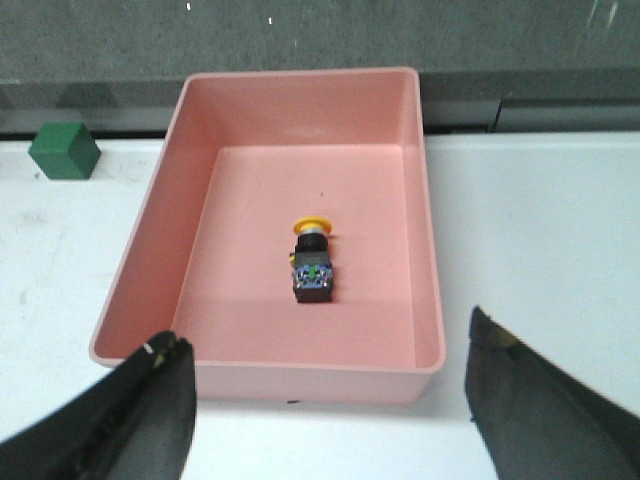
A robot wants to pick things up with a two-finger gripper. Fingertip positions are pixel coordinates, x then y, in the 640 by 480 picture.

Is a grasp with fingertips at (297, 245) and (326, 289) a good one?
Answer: No

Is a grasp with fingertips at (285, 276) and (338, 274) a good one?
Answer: Yes

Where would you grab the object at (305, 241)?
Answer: [[281, 267], [341, 265]]

